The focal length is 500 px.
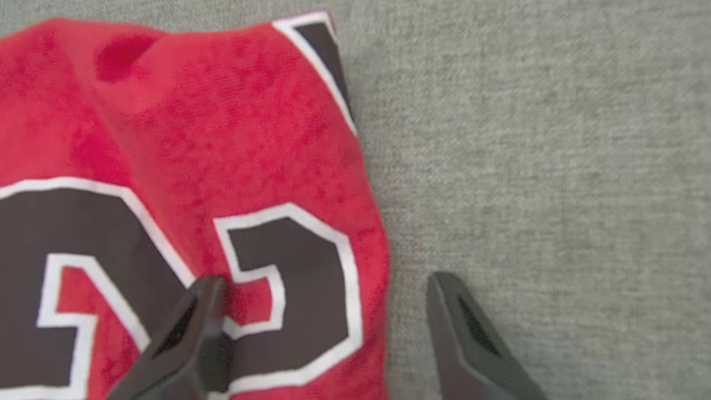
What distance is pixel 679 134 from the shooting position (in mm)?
87

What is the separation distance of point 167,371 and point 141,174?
0.043m

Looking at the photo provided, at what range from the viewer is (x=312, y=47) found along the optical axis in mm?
96

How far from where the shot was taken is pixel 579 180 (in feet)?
0.296

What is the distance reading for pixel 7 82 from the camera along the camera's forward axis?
11.1cm

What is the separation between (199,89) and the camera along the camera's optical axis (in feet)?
0.313

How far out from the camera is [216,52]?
9.5cm

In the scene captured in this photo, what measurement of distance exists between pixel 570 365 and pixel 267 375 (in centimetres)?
5.3

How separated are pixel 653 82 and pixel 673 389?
0.167 feet

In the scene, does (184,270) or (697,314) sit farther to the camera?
(184,270)

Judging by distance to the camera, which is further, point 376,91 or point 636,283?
point 376,91

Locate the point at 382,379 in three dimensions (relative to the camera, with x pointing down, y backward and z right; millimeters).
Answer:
(34, -92, 5)

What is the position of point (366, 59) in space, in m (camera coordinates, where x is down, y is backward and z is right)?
(-0.030, -0.110, 0.002)

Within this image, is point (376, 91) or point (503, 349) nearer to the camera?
point (503, 349)

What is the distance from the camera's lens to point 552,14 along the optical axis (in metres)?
0.100

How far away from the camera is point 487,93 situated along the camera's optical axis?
0.099 m

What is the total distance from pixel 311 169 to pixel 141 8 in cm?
8.0
